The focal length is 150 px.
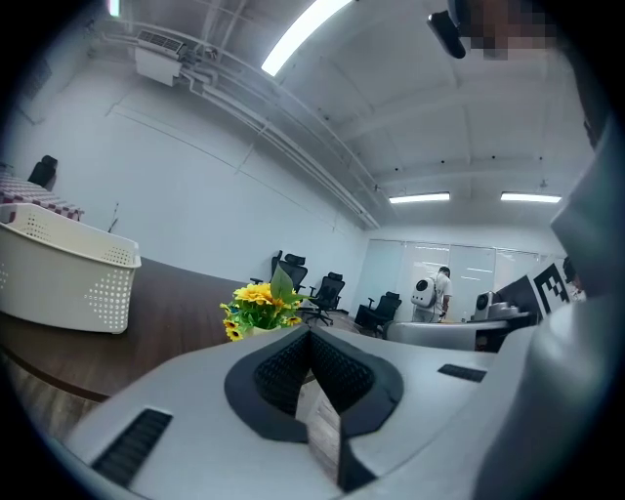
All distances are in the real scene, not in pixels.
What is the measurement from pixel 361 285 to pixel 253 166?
371.6 centimetres

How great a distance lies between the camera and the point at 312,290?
2.88 meters

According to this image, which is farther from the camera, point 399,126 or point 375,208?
point 375,208

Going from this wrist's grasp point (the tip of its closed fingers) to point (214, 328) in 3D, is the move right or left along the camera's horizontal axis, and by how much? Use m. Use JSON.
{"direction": "left", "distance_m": 0.264}

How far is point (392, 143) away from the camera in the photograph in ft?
7.62

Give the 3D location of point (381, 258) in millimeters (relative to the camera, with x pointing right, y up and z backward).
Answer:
(1863, -243, -3721)

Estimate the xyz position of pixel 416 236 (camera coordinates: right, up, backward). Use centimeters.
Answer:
(262.4, 31.1, -323.5)

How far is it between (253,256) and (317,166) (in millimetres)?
1866

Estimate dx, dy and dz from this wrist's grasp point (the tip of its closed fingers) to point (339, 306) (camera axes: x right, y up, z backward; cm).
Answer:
(73.4, -147.1, -364.9)

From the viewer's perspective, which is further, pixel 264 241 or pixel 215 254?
pixel 264 241

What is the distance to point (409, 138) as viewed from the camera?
6.782ft

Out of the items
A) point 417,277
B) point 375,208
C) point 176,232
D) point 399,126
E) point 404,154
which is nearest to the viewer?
point 176,232

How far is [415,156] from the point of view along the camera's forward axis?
7.778ft

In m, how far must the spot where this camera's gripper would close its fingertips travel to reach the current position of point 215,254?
2.33

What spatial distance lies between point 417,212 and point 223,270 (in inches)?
179.43

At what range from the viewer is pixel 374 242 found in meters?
4.01

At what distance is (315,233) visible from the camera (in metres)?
3.13

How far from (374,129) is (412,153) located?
3.182 feet

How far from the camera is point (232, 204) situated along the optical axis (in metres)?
2.05

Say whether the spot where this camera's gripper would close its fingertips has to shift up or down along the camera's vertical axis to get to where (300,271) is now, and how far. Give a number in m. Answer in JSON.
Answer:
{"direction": "down", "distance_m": 0.272}

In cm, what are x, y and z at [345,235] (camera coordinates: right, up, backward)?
(87.0, 34.7, -375.0)

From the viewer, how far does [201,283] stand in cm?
58.1

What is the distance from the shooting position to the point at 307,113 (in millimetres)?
2087

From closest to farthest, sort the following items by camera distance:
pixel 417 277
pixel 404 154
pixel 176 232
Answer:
pixel 176 232
pixel 404 154
pixel 417 277

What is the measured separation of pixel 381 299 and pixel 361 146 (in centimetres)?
335.1

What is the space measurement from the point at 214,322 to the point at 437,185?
4220 mm

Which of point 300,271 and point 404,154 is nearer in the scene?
point 300,271
